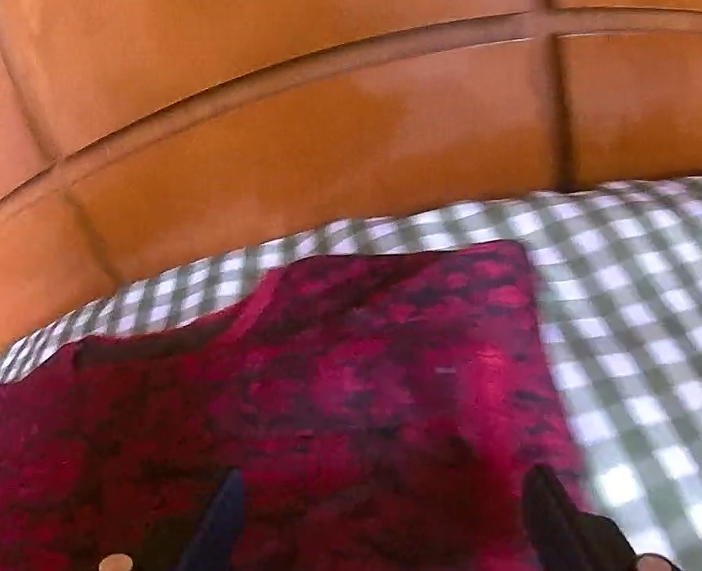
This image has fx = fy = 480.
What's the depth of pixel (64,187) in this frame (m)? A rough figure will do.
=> 0.35
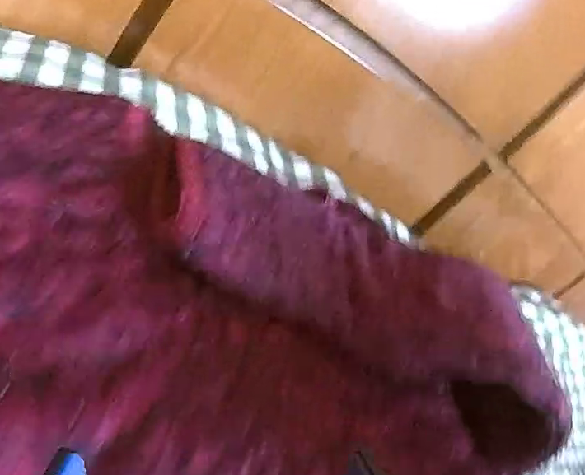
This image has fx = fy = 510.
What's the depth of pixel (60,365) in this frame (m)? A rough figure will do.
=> 0.16
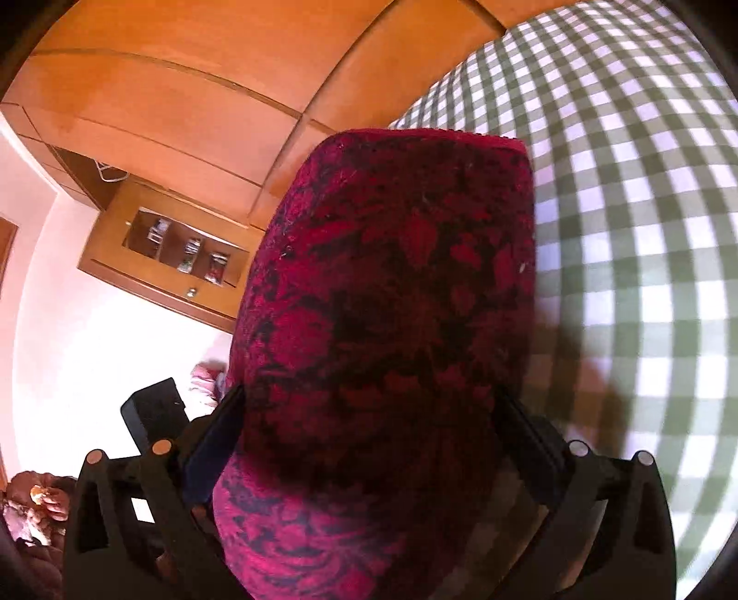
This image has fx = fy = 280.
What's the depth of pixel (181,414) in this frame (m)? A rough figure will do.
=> 0.23
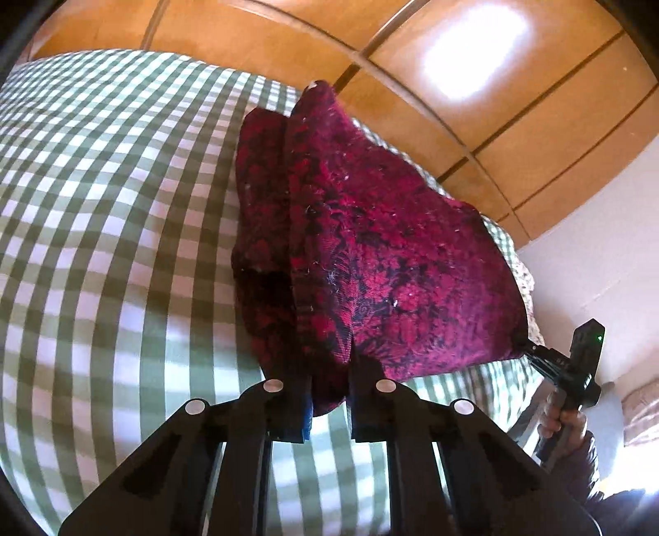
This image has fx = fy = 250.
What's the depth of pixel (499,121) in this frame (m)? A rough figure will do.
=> 0.46
